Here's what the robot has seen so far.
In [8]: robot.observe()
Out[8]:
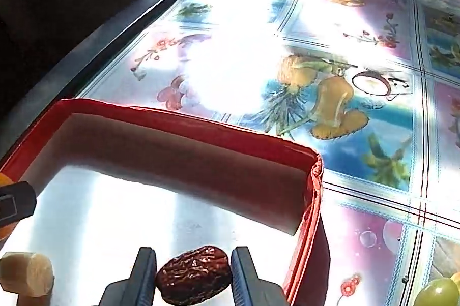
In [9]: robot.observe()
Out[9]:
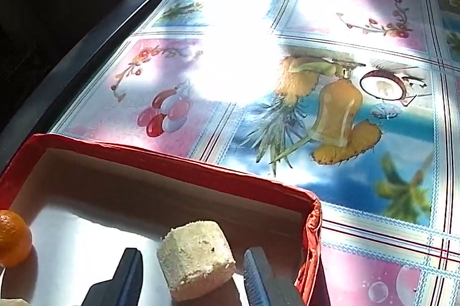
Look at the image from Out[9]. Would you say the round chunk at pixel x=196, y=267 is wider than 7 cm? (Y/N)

N

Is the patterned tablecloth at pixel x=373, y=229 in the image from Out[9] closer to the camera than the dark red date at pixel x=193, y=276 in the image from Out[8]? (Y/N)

N

